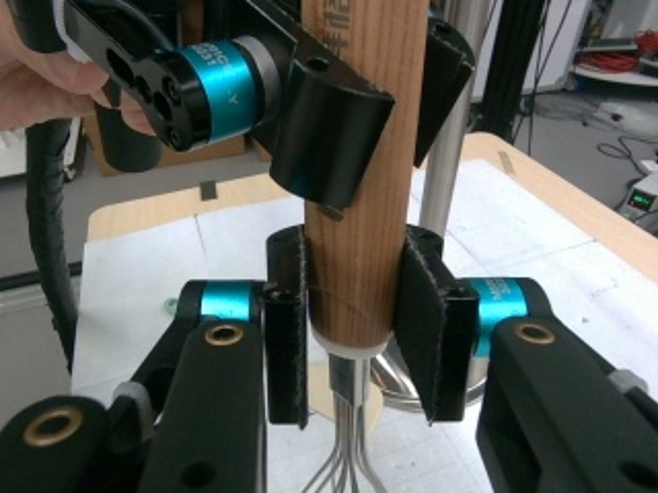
Query: What's the range from the camera to the handle at x=360, y=255?
Result: 3.5 inches
Query: How much greater is the camera distance to pixel x=515, y=233 than to pixel x=404, y=261?
Result: 15.0 inches
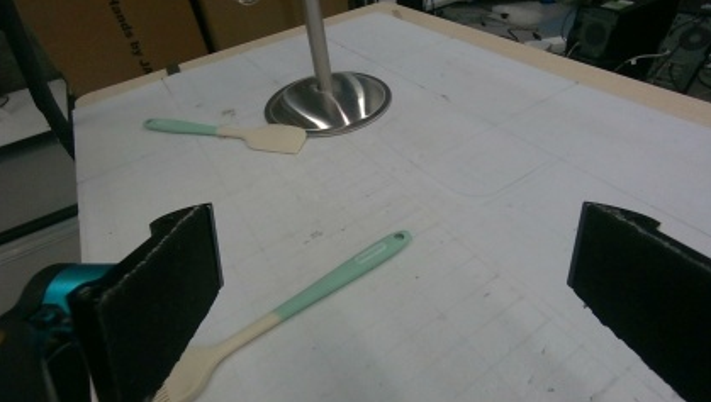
Query: What's the range from the camera to pixel x=104, y=55?
Result: 60.1 inches
Query: How much greater is the camera distance to the mint-handled spatula at x=241, y=133 than to the mint-handled pastry brush at x=318, y=292?
Result: 6.3 inches
